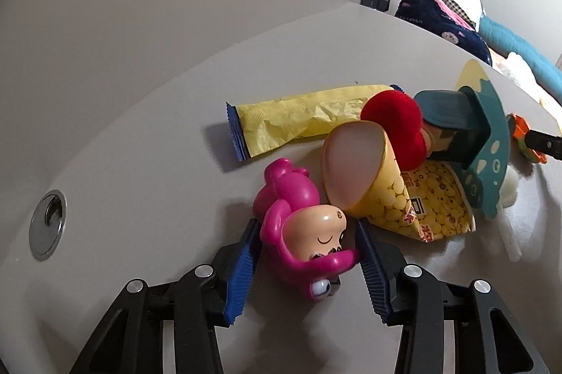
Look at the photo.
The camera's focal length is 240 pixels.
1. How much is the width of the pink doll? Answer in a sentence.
The pink doll has a width of 3.6 cm.
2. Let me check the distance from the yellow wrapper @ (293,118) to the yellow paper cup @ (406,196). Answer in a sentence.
Going straight from the yellow wrapper to the yellow paper cup covers 8.5 cm.
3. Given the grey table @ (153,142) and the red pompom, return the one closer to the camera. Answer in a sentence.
Of the grey table and the red pompom, nearest the camera position is the red pompom.
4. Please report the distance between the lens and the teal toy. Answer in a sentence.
The distance from the camera to the teal toy is 11.5 cm.
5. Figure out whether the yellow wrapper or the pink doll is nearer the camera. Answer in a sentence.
Looking at the pink doll and the yellow wrapper, the camera sits closer to the pink doll.
